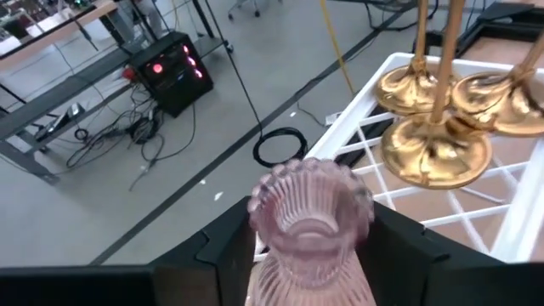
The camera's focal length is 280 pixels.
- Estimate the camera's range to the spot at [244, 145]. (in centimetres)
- 177.8 centimetres
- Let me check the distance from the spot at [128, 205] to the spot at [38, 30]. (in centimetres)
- 140.2 centimetres
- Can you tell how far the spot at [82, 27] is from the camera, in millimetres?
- 1896 millimetres
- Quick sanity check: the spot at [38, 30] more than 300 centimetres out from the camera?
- No
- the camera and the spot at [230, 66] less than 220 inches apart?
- Yes
